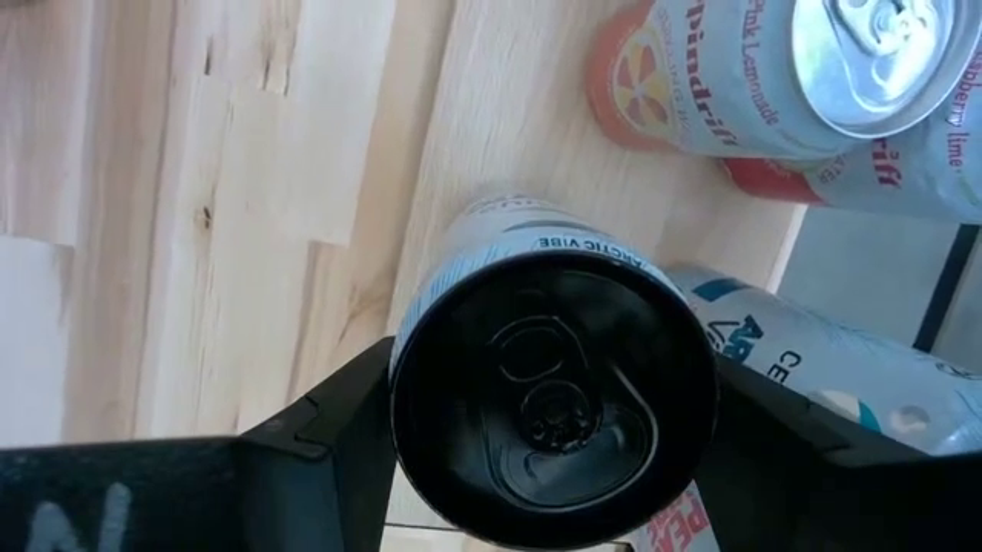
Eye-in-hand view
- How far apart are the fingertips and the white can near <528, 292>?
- 1.2 inches
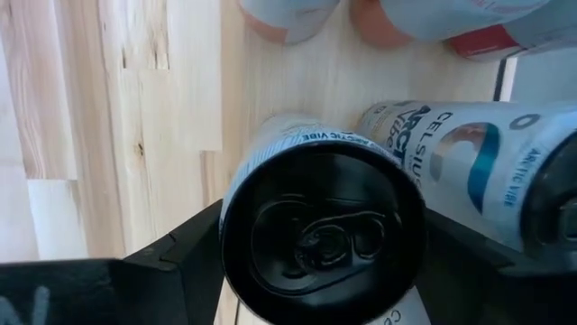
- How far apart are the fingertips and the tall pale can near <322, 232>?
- 1.1 inches
